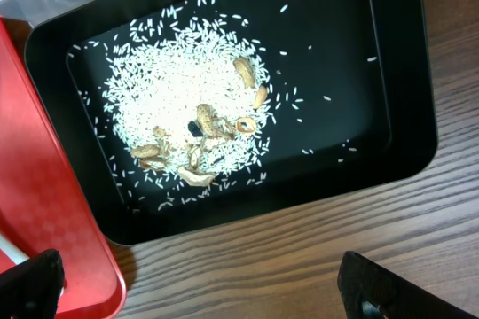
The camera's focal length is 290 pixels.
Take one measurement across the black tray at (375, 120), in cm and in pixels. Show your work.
True span ≈ 27.2 cm
Edges: (57, 135), (427, 50)
Span in pixels = √((427 − 57)² + (135 − 50)²) = 380 px
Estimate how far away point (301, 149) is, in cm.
24.8
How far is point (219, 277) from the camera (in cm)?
29.5
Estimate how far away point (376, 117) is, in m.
0.236
